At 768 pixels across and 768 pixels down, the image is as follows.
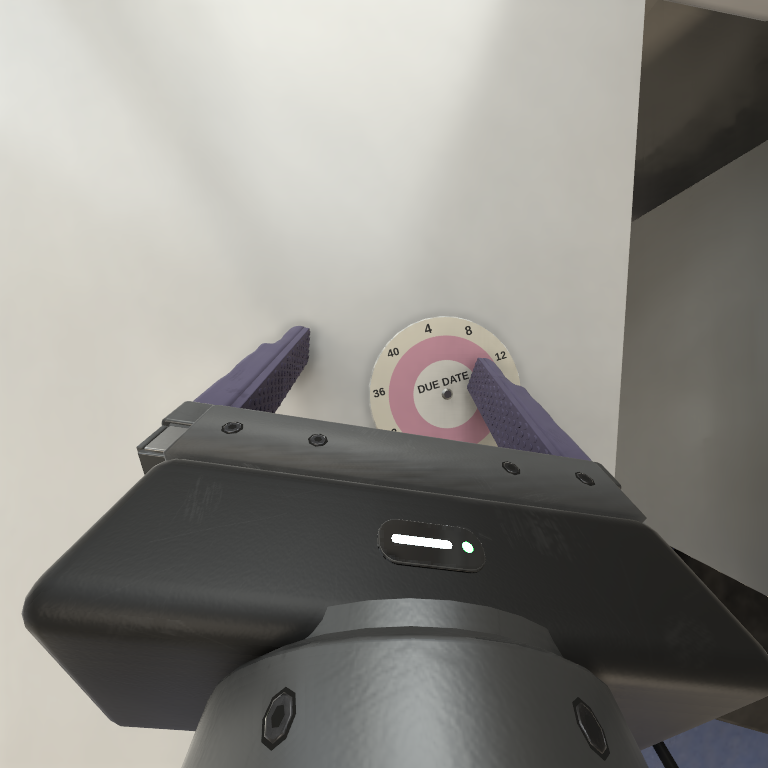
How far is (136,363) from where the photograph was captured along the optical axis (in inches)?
7.06

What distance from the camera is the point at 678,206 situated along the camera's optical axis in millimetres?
423

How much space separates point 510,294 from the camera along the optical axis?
200 millimetres

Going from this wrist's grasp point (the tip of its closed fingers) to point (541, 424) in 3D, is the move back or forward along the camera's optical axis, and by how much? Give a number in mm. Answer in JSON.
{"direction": "back", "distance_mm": 68}

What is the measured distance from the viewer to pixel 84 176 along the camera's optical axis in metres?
0.177

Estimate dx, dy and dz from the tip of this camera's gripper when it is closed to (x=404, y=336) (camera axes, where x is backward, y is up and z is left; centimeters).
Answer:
(-0.6, 1.6, -0.9)

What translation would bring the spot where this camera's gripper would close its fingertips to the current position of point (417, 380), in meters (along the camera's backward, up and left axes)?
(-0.006, -0.014, -0.018)

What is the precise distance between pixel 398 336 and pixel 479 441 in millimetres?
93

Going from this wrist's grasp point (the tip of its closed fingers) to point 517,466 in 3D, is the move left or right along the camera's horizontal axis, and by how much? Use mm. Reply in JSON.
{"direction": "right", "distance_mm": 30}

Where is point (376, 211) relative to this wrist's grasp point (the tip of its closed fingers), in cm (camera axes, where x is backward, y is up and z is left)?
(-0.8, 10.4, 1.1)

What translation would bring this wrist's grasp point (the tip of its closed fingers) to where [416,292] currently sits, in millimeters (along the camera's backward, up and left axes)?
(-10, 48, -17)

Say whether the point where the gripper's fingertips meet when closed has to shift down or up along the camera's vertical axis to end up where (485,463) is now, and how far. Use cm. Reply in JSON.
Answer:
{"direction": "down", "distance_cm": 3.7}

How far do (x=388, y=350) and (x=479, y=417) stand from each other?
80mm

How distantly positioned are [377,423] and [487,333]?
0.100 meters

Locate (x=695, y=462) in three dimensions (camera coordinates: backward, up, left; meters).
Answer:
(-0.377, -0.108, -0.427)

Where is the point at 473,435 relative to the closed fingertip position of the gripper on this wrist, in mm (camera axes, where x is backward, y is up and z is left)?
(-9, -53, -57)

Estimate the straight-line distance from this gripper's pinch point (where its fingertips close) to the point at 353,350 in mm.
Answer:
28

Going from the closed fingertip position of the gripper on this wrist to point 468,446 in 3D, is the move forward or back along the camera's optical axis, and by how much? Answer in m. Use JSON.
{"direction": "back", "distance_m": 0.108}

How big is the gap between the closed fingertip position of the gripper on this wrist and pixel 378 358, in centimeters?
1.0

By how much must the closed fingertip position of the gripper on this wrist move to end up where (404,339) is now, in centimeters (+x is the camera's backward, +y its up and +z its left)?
(-0.6, 1.4, -0.9)
